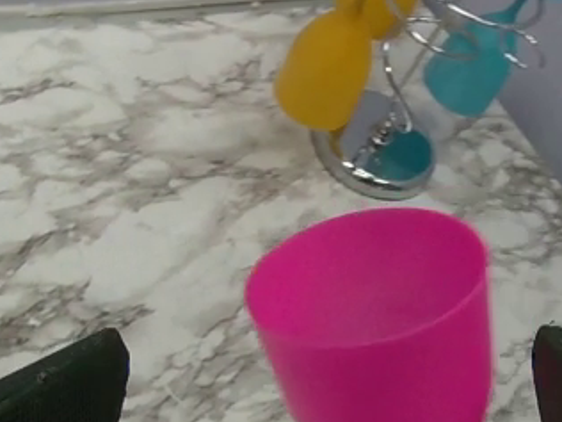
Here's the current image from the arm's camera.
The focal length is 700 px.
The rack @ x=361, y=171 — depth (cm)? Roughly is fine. 74 centimetres.
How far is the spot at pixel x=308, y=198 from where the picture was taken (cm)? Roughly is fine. 72 centimetres.
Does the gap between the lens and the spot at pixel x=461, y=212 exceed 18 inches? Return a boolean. True
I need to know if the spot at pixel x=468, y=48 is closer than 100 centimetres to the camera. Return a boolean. True
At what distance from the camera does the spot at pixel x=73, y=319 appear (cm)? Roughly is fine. 57 centimetres.
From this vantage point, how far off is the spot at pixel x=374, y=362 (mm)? 202 millimetres.
